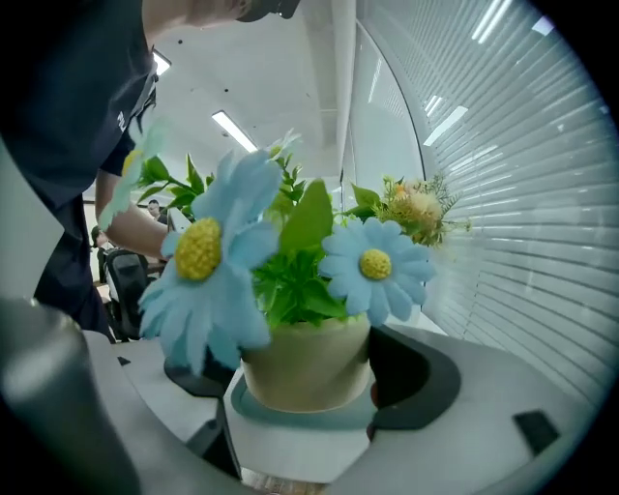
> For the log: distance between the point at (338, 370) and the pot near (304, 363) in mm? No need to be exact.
26 mm
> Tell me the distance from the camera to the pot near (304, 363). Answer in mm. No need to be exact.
82 mm
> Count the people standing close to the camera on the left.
One person
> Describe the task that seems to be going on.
A gripper seems to be picking up or placing a small potted plant.
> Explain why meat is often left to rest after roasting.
Resting helps the meat keep its juices when it is cut.
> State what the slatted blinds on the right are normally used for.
They are normally used to control light and give privacy.
